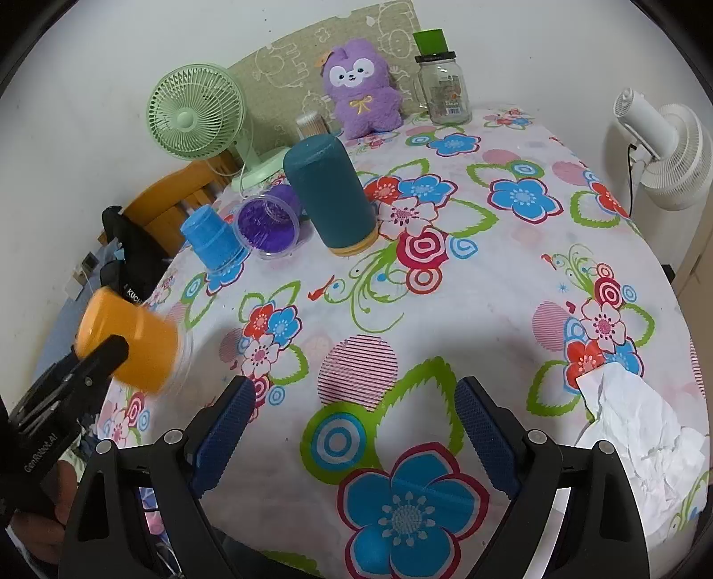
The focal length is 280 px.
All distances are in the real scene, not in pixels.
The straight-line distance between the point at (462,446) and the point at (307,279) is 20.0 centimeters.
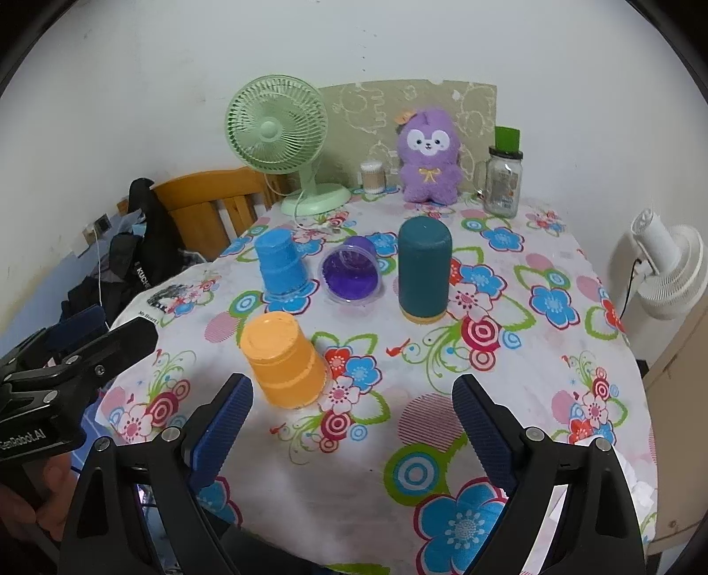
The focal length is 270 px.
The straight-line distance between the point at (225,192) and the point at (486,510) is 93.9 centimeters.
